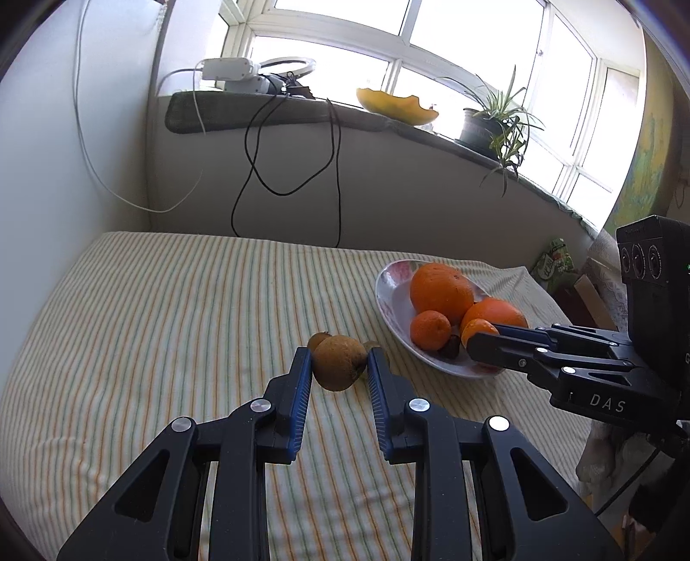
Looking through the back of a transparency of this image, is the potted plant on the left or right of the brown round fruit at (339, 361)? left
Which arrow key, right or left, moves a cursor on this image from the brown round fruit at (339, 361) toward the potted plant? right
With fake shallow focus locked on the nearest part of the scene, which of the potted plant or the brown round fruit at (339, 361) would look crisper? the brown round fruit
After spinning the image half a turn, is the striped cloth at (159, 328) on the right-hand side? yes
